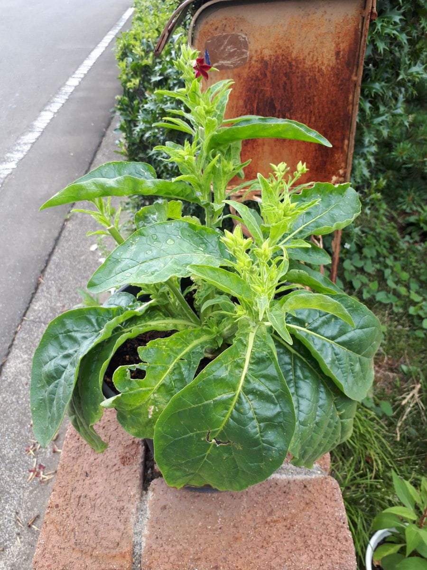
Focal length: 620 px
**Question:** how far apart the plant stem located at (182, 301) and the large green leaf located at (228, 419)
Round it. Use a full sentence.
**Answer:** In the real scene, the plant stem located at (182, 301) and the large green leaf located at (228, 419) are separated by 0.16 metres, point to point.

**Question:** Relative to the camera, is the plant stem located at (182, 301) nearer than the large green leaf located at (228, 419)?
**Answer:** Nope

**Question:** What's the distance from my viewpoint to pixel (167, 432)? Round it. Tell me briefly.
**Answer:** The depth at pixel (167, 432) is 0.56 metres.

